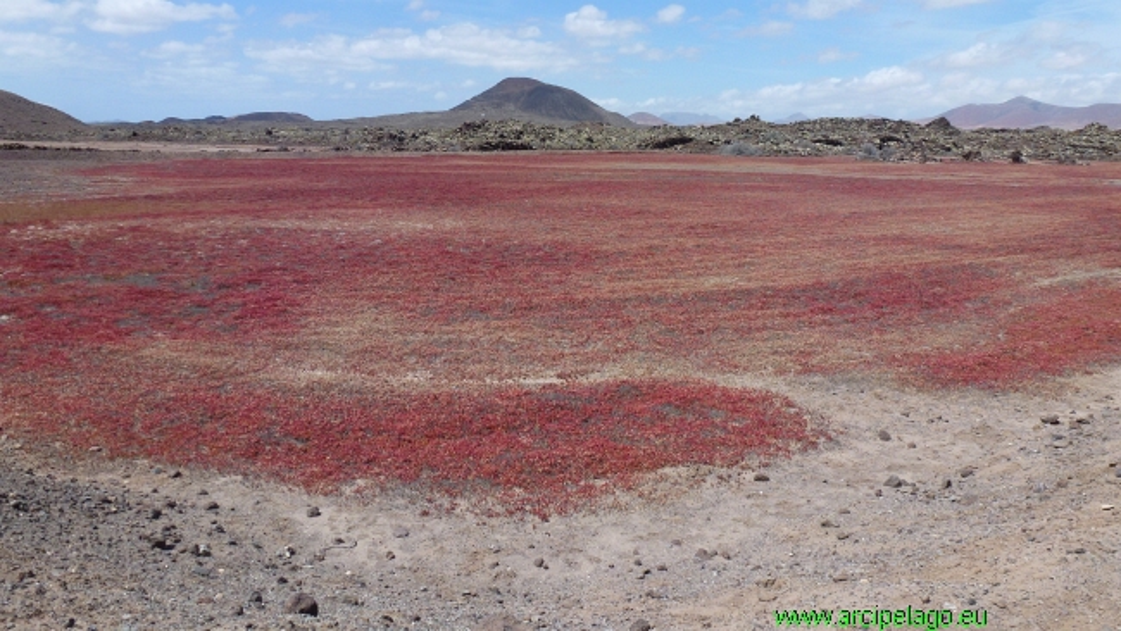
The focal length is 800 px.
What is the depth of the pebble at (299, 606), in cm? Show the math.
Edge pixels: (284, 606), (319, 606)
Physical size ≈ 24.5 cm
Size in pixels = 319 - 284 = 35 px
Distance from the camera = focal length × physical size / size in pixels = 800 × 24.5 / 35 = 560.0 cm
